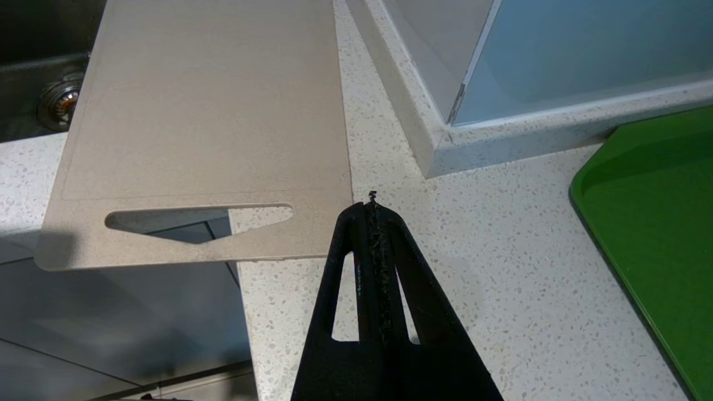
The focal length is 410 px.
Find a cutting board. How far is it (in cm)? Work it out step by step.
Pixel: (207, 128)
Edge pixels: (68, 135), (343, 122)
Apparent size = sqrt((343 - 68)^2 + (135 - 122)^2) = 275 px
Real size ≈ 25.4 cm
Distance from the camera = focal length * real size / apparent size = 410 * 25.4 / 275 = 37.9 cm
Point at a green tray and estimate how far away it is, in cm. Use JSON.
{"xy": [653, 189], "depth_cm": 36.4}
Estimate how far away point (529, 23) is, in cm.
25.5
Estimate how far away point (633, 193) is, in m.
0.362
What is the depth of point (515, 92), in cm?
31.4
